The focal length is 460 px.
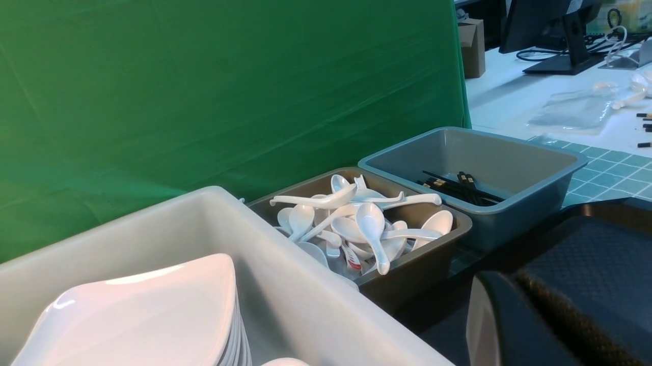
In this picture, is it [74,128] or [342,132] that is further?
[342,132]

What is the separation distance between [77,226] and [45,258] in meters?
0.059

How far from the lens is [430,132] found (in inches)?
35.22

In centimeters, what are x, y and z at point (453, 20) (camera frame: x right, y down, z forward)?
(24.0, -32.1, 88.0)

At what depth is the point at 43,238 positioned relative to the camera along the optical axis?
2.002 ft

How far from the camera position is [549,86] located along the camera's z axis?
1364 mm

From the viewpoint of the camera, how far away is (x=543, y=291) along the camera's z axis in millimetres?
103

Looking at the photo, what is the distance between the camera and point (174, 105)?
651 millimetres

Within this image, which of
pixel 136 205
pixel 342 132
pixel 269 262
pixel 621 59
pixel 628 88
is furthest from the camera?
pixel 621 59

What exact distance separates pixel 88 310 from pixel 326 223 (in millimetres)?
317

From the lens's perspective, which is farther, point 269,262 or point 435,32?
point 435,32

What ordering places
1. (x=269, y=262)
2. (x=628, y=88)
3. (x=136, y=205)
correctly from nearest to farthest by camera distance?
(x=269, y=262) < (x=136, y=205) < (x=628, y=88)

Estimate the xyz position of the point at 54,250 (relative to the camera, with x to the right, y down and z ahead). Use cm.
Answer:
(-35.0, 7.9, 59.2)

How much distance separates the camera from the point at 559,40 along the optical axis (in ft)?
5.192

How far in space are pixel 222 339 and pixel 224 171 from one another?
31.3 cm

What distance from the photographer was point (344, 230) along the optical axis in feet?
2.054

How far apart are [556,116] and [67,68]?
3.339ft

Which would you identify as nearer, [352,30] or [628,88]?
[352,30]

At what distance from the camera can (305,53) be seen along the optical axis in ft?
2.407

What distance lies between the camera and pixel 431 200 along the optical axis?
24.99 inches

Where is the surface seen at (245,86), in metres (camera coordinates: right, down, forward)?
(-0.124, -0.156, 0.698)

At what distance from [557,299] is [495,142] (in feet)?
2.537

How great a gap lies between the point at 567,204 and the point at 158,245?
2.108ft
